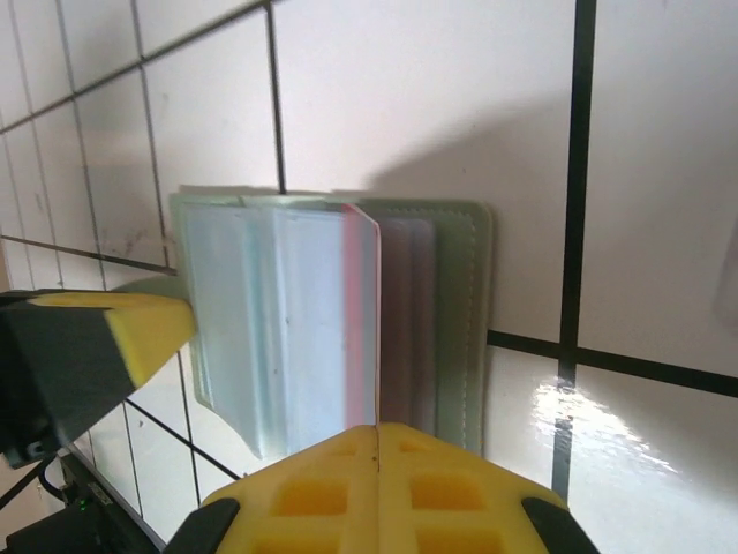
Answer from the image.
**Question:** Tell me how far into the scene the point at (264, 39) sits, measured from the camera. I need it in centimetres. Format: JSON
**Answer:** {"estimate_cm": 15.2}

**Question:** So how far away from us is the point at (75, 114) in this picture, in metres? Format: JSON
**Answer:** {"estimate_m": 0.282}

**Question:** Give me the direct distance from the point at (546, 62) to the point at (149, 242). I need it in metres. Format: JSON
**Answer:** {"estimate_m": 0.215}

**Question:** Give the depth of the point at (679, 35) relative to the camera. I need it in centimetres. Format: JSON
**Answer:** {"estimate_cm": 7.9}

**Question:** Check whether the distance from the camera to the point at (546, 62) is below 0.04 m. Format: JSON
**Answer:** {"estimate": false}

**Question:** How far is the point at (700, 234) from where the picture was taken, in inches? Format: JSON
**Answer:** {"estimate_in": 3.3}

